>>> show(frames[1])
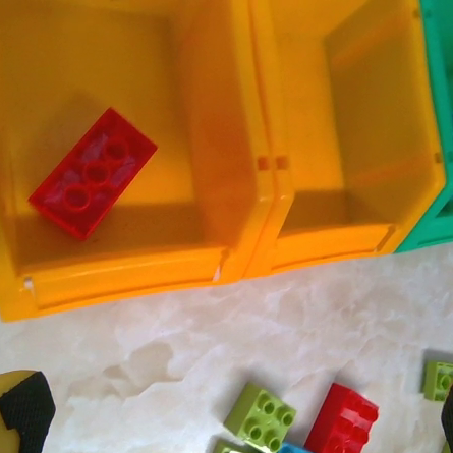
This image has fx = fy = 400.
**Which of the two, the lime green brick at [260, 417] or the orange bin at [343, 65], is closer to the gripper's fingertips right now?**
The lime green brick

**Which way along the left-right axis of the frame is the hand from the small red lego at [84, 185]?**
Right

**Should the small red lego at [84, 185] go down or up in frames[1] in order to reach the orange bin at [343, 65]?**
Up

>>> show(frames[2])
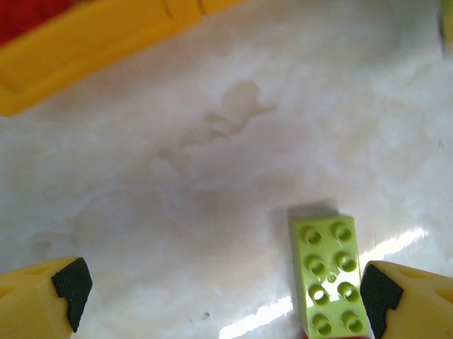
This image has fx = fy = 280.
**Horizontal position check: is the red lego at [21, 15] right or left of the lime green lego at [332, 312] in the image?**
Left

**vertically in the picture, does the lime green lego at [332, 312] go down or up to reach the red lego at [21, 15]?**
Up

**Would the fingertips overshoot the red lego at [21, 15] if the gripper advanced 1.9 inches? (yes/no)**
No

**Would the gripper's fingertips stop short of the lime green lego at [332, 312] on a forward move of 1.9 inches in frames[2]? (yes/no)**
No

